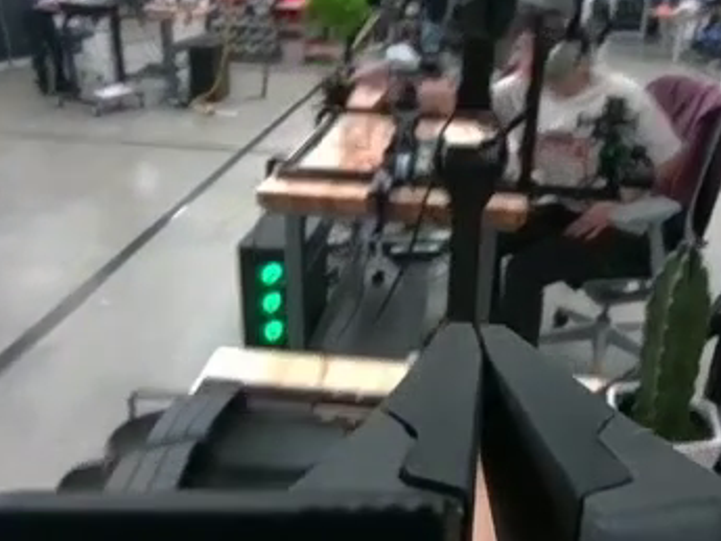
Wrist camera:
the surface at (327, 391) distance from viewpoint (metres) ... 1.07
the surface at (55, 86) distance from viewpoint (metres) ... 6.34
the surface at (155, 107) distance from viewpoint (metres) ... 6.38
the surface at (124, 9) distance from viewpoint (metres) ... 5.88
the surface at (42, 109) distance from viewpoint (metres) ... 6.23
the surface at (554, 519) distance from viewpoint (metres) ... 0.07
